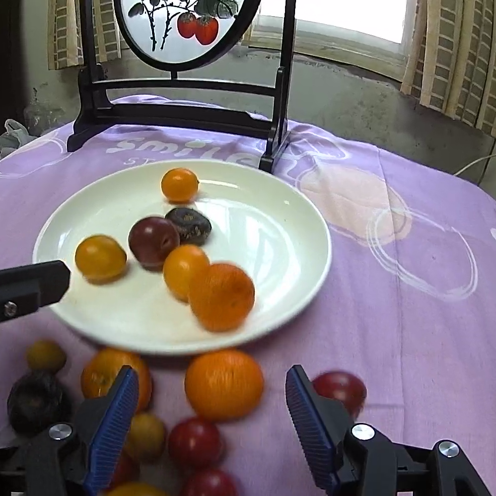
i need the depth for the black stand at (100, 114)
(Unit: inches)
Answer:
Along the camera's viewing axis, the black stand at (100, 114) is 18.8 inches out.
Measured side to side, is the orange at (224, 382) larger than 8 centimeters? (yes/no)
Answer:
No
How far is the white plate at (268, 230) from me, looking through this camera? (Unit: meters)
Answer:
Looking through the camera, the white plate at (268, 230) is about 0.292 meters away.
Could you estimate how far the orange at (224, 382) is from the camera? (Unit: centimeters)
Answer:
The camera is separated from the orange at (224, 382) by 15.9 centimeters.
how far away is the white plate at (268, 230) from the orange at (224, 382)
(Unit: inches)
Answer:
The direct distance between the orange at (224, 382) and the white plate at (268, 230) works out to 7.0 inches.
